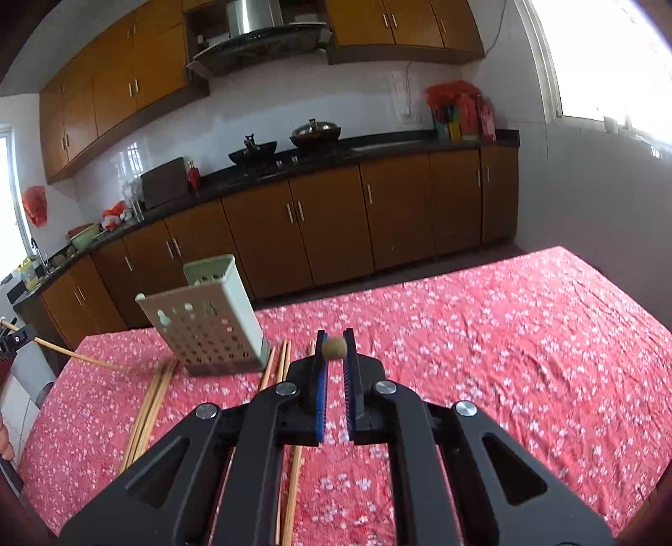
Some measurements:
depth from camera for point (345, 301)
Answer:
It's 42 cm away.
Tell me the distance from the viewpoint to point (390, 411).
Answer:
The depth is 6 cm.
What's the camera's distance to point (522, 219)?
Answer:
It's 152 cm away.
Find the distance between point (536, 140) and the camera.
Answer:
Approximately 113 cm.
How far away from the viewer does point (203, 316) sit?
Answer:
Around 27 cm.
